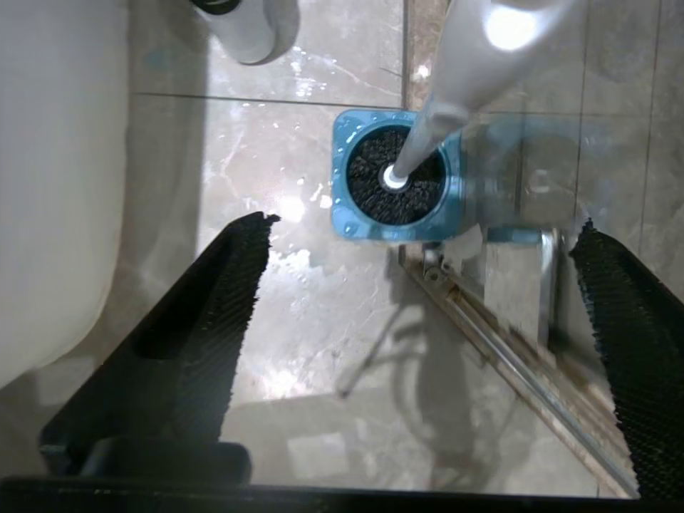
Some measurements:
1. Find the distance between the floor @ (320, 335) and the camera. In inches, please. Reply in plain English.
The estimated depth of the floor @ (320, 335) from the camera is 21.6 in.
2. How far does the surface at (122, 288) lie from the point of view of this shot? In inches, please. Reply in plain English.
The distance from the camera to the surface at (122, 288) is 21.5 in.
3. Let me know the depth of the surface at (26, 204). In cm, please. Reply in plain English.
The distance between the lens and the surface at (26, 204) is 39.3 cm.
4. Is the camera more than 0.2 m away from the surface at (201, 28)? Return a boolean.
true
